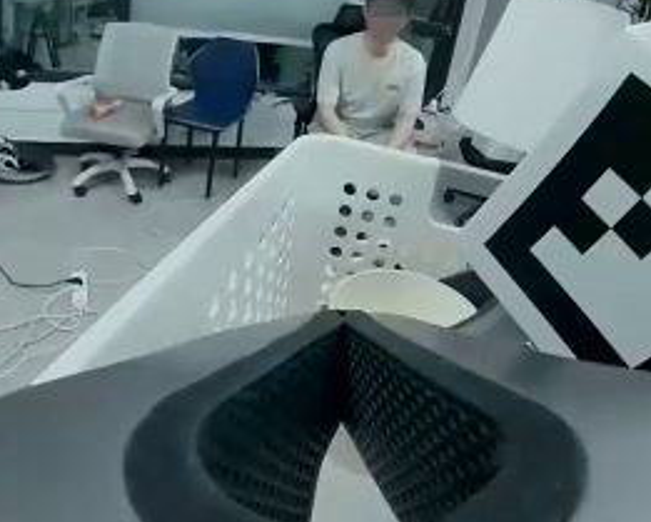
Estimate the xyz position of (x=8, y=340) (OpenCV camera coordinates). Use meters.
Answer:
(-1.025, 0.335, 1.102)

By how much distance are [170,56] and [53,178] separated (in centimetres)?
92.8

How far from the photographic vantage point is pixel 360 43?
140.6 centimetres

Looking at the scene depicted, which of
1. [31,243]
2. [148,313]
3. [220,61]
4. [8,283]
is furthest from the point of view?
[220,61]

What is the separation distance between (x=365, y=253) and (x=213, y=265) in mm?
140

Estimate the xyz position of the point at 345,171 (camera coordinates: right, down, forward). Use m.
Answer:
(0.013, -0.056, 0.236)

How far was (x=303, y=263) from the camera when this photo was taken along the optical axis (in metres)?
0.266

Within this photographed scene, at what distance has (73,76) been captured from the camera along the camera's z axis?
200.1cm

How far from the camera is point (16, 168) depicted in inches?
65.97

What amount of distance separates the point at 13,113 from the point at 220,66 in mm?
1283

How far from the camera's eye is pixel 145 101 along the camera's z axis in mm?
1781

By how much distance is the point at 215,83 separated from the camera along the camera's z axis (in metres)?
1.918

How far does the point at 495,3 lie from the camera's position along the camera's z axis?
2195mm

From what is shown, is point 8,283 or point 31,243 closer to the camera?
point 8,283

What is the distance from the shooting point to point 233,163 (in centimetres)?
230.6

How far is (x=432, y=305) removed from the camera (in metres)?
0.229

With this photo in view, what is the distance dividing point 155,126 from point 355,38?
1068mm

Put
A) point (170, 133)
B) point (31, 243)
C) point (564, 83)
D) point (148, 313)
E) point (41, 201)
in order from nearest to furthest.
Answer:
point (148, 313), point (564, 83), point (31, 243), point (41, 201), point (170, 133)

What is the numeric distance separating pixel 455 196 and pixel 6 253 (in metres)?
1.787

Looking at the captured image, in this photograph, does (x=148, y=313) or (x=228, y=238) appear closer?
(x=148, y=313)

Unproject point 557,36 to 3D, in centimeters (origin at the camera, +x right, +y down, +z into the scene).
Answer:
(23.9, -21.0, 29.5)

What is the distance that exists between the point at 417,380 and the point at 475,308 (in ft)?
0.497

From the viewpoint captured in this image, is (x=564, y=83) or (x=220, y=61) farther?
(x=220, y=61)
